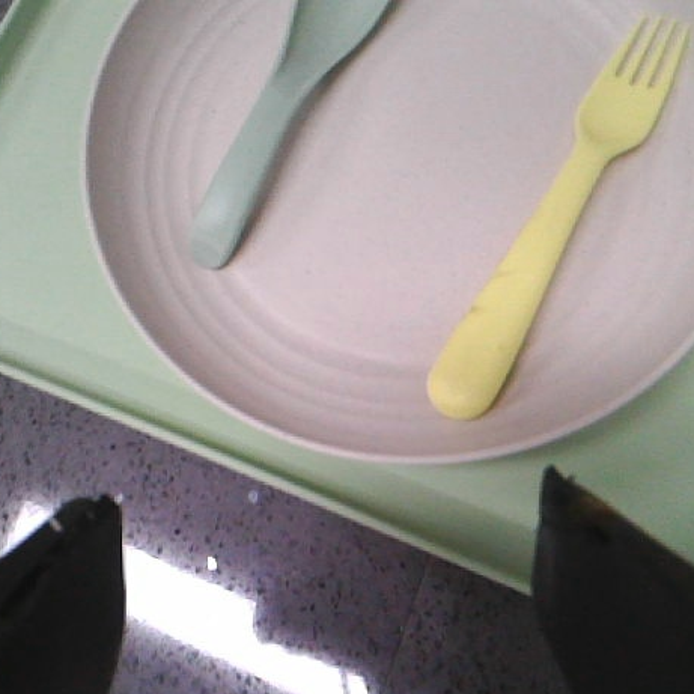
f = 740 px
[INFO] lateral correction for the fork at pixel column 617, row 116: Right.
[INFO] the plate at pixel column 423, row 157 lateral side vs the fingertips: Right.
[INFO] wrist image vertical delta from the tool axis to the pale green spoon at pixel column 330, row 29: Up by 84 millimeters.
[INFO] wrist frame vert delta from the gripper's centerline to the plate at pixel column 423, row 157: Up by 39 millimeters.
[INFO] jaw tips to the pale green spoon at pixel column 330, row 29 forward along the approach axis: 214 millimeters.
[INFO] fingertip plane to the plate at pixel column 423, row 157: 183 millimeters.
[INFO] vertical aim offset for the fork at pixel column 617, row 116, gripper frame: Up by 53 millimeters.
